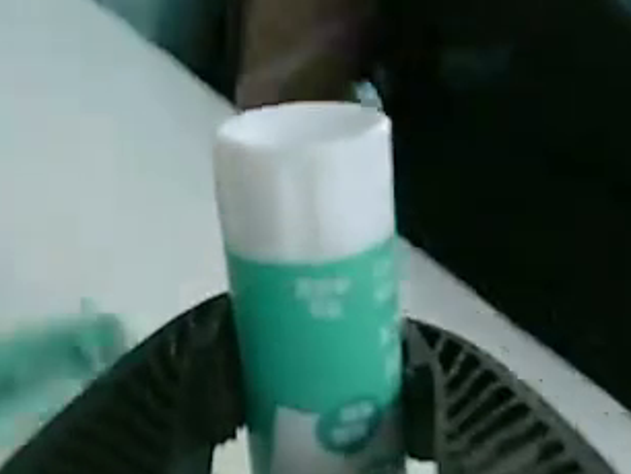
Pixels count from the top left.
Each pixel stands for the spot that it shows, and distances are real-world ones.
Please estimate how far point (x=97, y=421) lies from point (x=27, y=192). 0.412 meters
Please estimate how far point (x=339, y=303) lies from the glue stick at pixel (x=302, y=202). 0.014 meters
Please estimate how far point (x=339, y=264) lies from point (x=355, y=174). 0.012 meters
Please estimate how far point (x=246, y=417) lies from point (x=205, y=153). 0.431 meters
